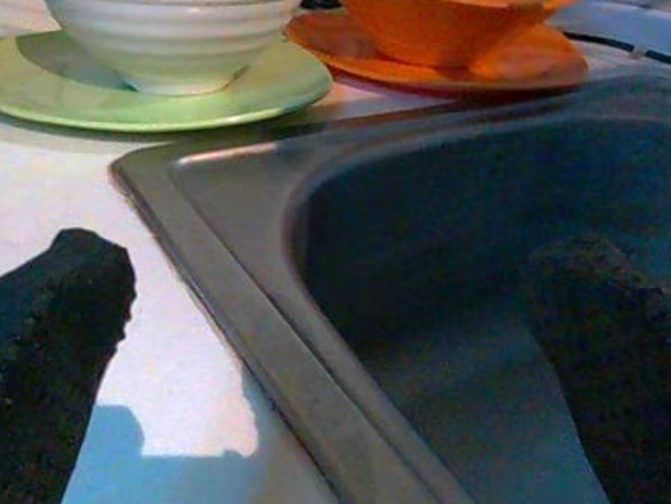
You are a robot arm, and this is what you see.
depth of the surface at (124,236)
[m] 0.237 metres or so.
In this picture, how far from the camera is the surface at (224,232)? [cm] The surface at (224,232) sits about 24.6 centimetres away.
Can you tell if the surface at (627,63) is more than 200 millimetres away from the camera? Yes
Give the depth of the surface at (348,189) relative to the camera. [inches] I'd estimate 12.7 inches.
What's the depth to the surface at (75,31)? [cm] 31.8 centimetres from the camera.
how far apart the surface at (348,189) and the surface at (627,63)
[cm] 32.5 centimetres
